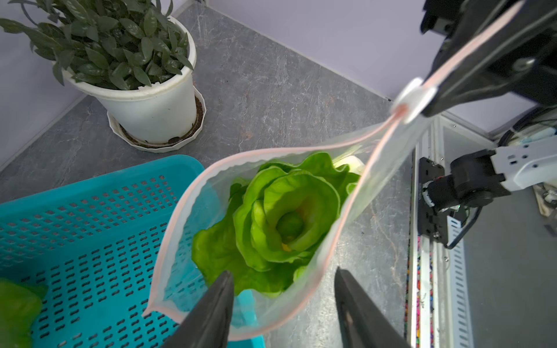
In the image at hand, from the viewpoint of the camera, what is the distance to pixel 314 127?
0.48 metres

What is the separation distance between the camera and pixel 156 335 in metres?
0.26

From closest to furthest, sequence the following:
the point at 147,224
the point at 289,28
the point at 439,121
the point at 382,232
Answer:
the point at 147,224, the point at 382,232, the point at 289,28, the point at 439,121

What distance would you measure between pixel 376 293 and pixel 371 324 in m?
0.37

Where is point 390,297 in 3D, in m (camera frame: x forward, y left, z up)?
(0.365, -0.204, -0.222)

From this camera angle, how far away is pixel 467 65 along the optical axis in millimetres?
82

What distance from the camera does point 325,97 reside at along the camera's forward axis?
0.53 metres

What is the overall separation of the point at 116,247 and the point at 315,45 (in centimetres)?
62.4

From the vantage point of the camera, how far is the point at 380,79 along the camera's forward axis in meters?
0.57

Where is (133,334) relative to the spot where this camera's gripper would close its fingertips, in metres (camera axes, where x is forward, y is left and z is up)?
(0.164, 0.196, -0.152)

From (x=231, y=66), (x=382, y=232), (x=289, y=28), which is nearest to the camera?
(x=382, y=232)

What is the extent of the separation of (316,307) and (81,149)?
1.566 feet

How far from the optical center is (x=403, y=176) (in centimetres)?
48.4

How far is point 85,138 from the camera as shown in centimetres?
34.6

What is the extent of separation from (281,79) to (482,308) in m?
0.65

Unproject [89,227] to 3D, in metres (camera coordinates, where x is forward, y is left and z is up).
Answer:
(0.267, 0.262, -0.072)

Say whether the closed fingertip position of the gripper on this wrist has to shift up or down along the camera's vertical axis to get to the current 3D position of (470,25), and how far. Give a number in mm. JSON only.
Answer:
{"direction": "up", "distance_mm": 111}

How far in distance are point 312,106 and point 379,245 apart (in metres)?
0.34

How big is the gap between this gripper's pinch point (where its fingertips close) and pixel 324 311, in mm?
300

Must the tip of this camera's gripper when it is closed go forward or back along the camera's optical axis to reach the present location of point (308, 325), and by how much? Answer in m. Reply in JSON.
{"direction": "forward", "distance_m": 0.223}

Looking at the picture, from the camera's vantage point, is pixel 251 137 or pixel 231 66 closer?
pixel 251 137

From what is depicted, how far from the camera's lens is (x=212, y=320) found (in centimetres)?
6.8

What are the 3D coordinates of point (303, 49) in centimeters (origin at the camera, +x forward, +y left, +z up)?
(57.6, -6.6, 33.6)

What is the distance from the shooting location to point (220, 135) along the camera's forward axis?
0.41 meters

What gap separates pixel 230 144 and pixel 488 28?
0.38 metres

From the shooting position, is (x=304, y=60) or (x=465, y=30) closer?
(x=465, y=30)
